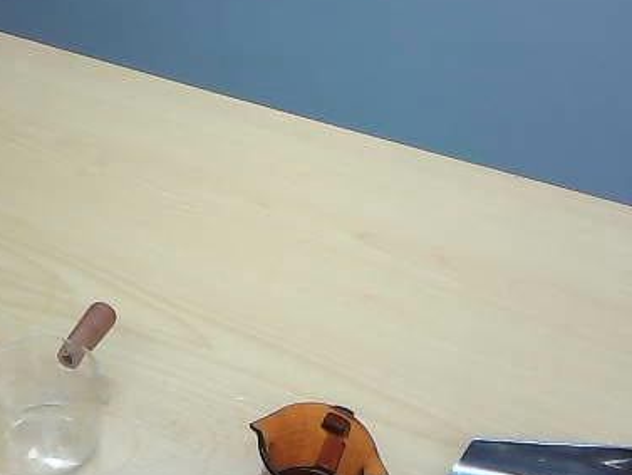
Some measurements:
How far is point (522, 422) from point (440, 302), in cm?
~12.2 cm
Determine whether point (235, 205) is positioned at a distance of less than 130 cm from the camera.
yes
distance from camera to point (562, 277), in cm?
Roughly 65.4 cm.
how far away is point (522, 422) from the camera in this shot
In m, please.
Looks like 0.506 m.
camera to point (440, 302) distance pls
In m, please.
Looks like 0.599 m.
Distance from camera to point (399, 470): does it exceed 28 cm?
yes
